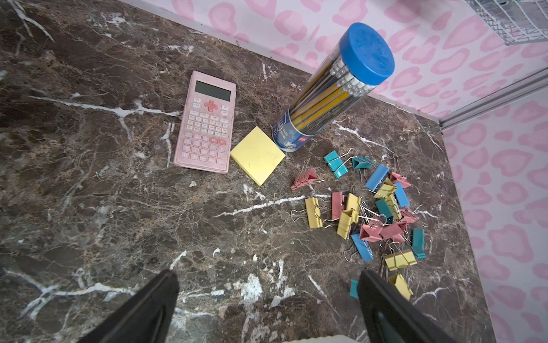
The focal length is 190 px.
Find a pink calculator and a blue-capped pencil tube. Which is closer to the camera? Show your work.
Pink calculator: at (208, 125), depth ≈ 31.7 cm
Blue-capped pencil tube: at (335, 89), depth ≈ 23.3 cm
Compare the depths: 23.3 < 31.7
Closer to the camera: blue-capped pencil tube
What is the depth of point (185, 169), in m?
0.30
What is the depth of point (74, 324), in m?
0.21
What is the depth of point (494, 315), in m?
0.54
